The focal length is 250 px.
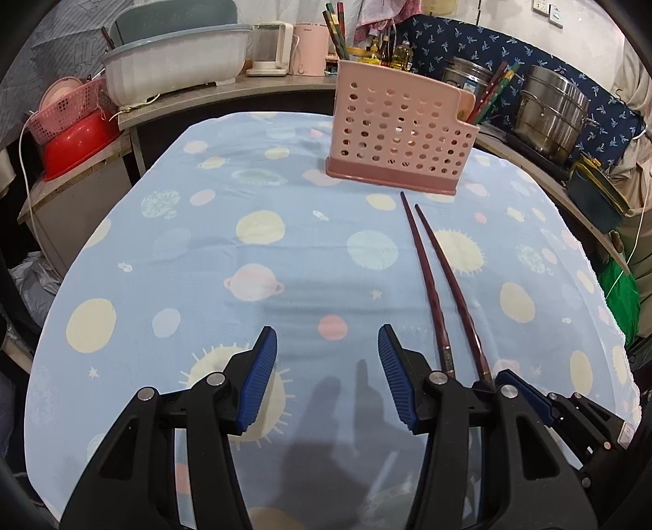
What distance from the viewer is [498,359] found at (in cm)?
15.6

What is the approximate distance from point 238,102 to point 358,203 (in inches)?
19.16

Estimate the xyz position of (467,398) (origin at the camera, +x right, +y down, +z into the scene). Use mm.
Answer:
(44, 42, 62)

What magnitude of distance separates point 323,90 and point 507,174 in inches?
22.86

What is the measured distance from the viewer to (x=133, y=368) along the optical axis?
0.121 metres

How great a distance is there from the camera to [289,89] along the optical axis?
1.794ft

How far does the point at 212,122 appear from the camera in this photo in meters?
0.392

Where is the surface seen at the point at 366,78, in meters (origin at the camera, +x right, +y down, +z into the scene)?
(0.042, -0.196, 0.209)

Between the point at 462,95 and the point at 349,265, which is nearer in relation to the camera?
the point at 349,265

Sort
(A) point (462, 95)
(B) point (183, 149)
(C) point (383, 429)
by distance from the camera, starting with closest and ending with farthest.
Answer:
(C) point (383, 429) → (A) point (462, 95) → (B) point (183, 149)

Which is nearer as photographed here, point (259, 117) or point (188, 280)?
point (188, 280)

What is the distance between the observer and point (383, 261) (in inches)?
8.42

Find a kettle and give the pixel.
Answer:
(270,49)

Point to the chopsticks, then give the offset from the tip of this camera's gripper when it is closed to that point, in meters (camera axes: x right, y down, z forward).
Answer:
(429, 281), offset (0.087, -0.021, 0.069)

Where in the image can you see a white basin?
[175, 69]

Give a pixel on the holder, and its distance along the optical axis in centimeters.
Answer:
(401, 130), 25.2 centimeters

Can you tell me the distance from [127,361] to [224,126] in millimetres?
411

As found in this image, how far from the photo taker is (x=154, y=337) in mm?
140

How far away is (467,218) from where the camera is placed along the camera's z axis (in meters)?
0.280

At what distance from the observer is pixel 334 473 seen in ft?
0.334

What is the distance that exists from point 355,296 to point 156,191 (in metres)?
0.270
